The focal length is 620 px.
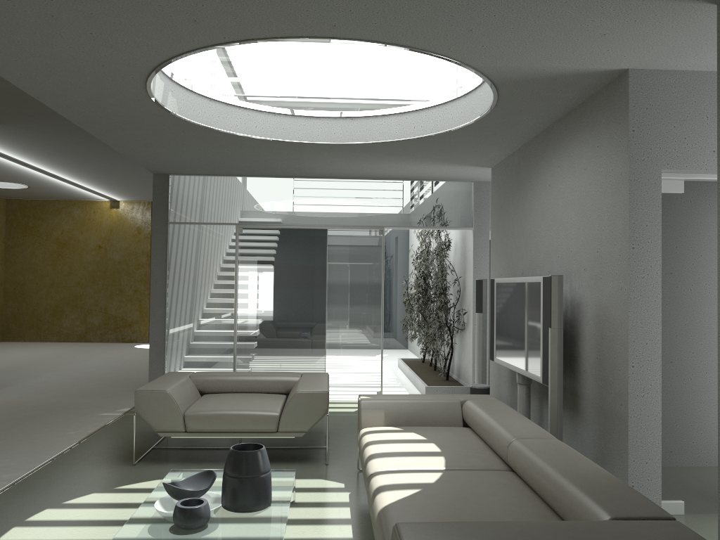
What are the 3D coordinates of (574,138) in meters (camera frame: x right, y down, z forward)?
(1.56, -0.96, 4.55)

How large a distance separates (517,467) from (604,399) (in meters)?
1.17

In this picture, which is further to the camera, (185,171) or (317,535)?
(185,171)

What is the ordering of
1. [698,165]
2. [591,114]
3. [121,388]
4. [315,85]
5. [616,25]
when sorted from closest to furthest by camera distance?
[616,25], [698,165], [591,114], [315,85], [121,388]

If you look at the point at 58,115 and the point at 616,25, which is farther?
the point at 58,115

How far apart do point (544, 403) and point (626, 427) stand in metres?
1.41

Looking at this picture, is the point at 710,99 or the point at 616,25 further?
the point at 710,99

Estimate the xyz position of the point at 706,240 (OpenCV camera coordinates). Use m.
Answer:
(2.17, -0.18, 3.89)

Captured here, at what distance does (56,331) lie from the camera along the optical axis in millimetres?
14359

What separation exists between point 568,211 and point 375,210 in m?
3.30

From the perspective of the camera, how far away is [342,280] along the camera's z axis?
7543 millimetres

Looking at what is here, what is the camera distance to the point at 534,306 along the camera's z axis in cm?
468

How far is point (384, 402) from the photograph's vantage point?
174 inches

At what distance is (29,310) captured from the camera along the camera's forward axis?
1435cm

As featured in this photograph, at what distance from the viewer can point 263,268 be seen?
7496mm

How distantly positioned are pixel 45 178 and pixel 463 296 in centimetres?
822

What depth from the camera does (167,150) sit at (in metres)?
6.19

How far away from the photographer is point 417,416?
4.37 m

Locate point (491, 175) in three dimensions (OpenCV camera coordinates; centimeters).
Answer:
(154, -111, 732)

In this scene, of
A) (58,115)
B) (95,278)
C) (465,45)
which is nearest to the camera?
(465,45)

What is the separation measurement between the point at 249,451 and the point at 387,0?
2335 mm

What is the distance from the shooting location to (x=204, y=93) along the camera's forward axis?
16.9 feet

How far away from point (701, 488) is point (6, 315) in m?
14.6
